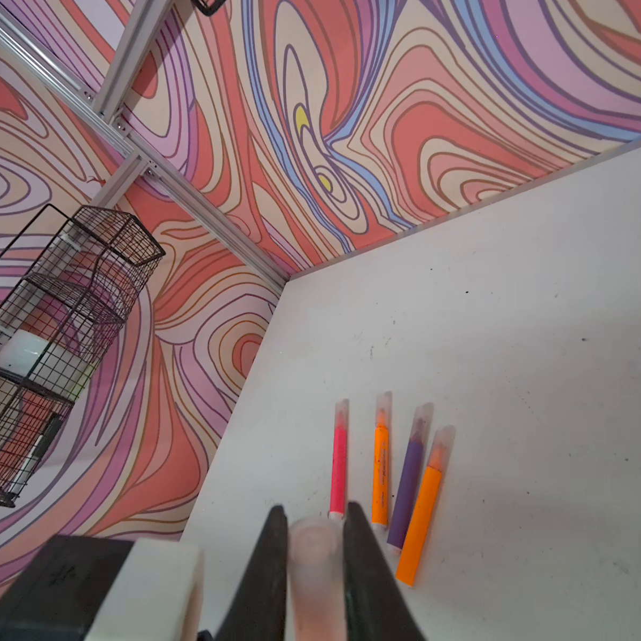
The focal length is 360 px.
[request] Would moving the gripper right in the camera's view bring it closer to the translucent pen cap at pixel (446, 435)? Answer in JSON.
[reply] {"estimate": "yes"}
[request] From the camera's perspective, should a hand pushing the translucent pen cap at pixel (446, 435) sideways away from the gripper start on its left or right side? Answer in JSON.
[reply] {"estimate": "left"}
